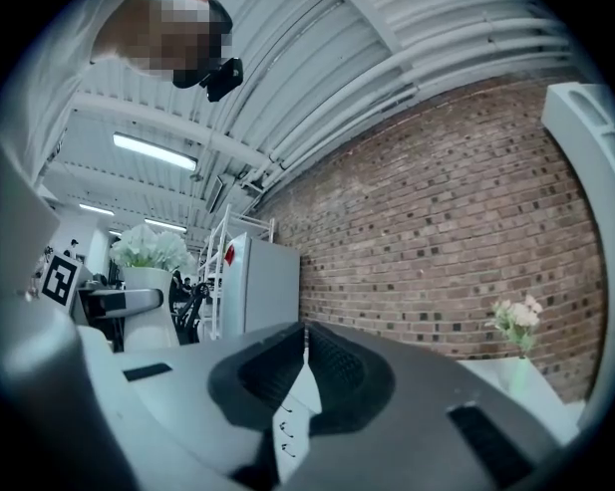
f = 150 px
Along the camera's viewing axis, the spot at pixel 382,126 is 41.2 inches out.
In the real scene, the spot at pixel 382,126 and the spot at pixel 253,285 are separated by 66.7 inches, point to point.
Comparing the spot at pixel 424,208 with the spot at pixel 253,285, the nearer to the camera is the spot at pixel 424,208.
